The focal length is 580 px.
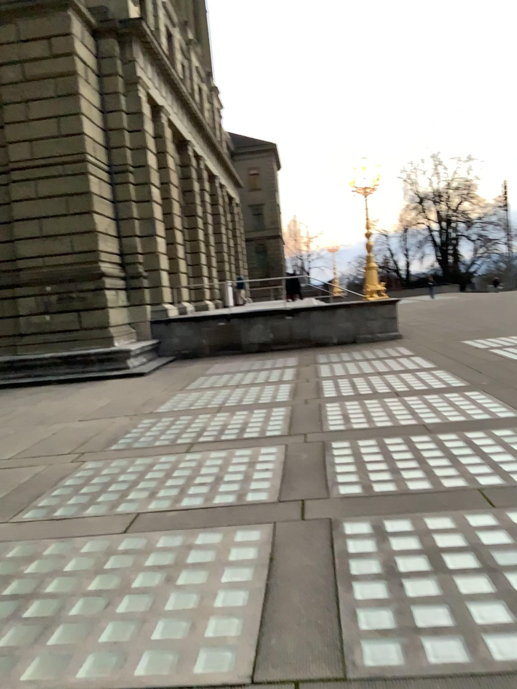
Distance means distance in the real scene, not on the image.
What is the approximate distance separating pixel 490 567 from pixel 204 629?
5.15 feet

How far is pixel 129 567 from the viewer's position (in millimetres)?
3609

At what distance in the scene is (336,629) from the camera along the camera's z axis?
2730 millimetres

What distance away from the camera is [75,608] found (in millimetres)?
3172

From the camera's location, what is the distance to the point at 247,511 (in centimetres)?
436

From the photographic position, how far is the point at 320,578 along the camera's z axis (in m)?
3.22

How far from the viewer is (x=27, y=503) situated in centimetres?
489

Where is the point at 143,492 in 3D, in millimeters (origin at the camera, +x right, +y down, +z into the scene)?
(-973, 1321, 4887)

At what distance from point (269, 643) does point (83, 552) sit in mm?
1768

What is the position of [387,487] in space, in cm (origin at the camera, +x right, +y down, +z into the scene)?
(106, 122, 468)

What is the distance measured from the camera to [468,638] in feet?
8.51

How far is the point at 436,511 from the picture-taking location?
4016mm

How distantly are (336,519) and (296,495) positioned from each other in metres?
0.64

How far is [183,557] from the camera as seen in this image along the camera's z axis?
370 cm

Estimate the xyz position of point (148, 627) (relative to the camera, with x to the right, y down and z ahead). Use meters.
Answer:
(-0.55, 1.47, 2.92)
